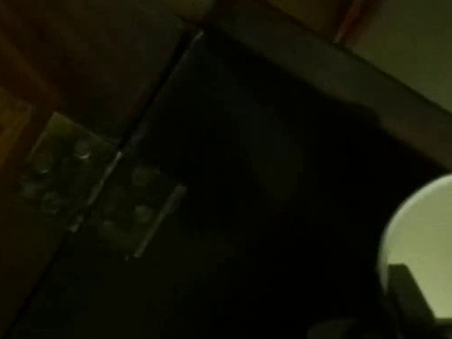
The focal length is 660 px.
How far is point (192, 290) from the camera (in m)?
0.33
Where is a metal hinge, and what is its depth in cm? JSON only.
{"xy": [103, 193], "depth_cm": 29.4}
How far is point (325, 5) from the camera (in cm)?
122.0
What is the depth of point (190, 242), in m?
0.32
